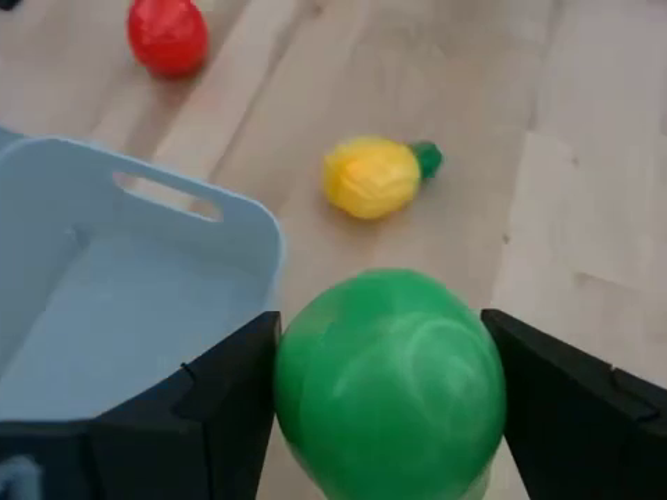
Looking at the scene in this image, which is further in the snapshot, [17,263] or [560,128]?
[560,128]

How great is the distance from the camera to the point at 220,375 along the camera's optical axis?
7.1 cm

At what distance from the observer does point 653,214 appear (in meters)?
0.298

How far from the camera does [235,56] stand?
33.9 cm

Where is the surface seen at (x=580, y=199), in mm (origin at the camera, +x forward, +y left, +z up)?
(301, -167, 34)

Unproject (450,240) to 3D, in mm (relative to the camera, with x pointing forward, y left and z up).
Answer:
(283, -74, 6)

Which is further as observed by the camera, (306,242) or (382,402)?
(306,242)

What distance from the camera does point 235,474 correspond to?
2.80 inches

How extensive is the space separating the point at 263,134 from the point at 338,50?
9.7 centimetres

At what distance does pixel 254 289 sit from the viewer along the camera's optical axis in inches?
10.14

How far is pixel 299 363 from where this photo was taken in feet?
0.278

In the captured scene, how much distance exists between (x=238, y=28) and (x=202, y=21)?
1.86 inches

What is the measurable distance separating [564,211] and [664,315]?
8.6 centimetres

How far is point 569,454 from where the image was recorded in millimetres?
70

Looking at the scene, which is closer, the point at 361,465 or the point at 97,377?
the point at 361,465

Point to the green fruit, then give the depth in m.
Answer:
(386, 368), 0.077 m

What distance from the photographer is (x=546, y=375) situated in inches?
2.96

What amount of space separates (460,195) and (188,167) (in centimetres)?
18.1
